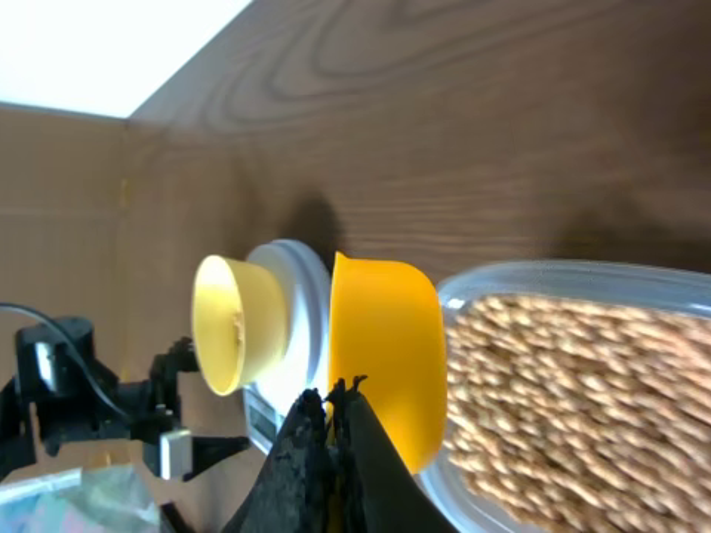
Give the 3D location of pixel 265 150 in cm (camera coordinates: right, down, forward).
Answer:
(-9.6, -12.4, 50.5)

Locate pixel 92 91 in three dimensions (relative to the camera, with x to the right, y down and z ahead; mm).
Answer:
(-502, -336, 872)

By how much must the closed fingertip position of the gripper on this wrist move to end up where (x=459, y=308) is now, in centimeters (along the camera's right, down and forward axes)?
(5.5, -1.5, 12.9)

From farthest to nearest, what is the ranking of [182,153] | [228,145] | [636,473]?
[182,153], [228,145], [636,473]

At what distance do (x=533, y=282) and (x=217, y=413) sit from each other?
1.781ft

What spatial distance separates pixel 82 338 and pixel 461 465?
1.223 feet

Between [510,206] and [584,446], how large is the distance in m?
0.133

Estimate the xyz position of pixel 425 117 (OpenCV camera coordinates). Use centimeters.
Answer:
(4.6, -9.9, 32.3)

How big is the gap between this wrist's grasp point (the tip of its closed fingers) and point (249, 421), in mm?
454

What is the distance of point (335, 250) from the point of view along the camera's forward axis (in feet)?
1.335

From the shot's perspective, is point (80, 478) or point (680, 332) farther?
point (80, 478)

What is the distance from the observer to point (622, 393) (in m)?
0.185

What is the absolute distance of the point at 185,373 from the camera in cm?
72.9

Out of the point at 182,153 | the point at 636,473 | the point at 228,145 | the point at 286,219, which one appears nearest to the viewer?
the point at 636,473

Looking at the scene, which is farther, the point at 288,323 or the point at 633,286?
the point at 288,323

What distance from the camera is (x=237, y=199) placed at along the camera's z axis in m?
0.567

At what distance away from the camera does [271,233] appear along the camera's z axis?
1.636 feet

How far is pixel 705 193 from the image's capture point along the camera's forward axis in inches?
8.02

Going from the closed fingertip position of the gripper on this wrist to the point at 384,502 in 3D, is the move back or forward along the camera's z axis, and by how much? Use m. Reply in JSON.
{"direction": "back", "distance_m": 0.035}

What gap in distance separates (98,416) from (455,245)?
1.267ft

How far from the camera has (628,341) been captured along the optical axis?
0.185 m

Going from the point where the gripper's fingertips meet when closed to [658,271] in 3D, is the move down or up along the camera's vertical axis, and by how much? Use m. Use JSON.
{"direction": "up", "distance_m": 0.033}

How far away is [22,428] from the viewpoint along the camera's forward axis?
422mm

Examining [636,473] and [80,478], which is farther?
[80,478]

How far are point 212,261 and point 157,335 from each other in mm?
528

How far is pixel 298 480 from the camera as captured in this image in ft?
0.210

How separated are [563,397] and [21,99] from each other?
1.131m
